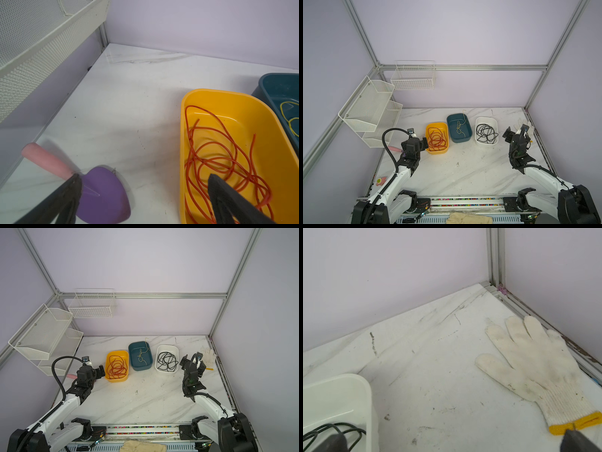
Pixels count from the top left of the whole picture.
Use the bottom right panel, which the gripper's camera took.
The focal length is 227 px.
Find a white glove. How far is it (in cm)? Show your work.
Position in the image: (535, 363)
Opposite edges: (487, 322), (599, 423)
Span in pixels = √((599 − 487)² + (423 − 322)²) = 151 px
True span ≈ 22.6 cm
Depth = focal length × true span ÷ span in pixels = 227 × 22.6 ÷ 151 = 34.0 cm
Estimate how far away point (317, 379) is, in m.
0.398
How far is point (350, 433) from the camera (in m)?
0.304
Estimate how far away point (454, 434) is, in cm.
29.2
